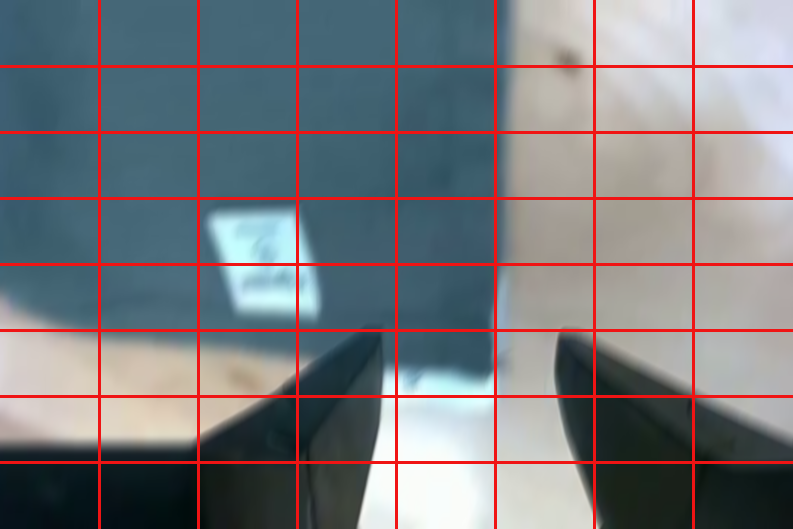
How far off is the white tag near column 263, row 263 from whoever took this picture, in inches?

5.1 in

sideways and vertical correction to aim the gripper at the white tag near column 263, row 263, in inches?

left by 2.2 in and up by 0.4 in

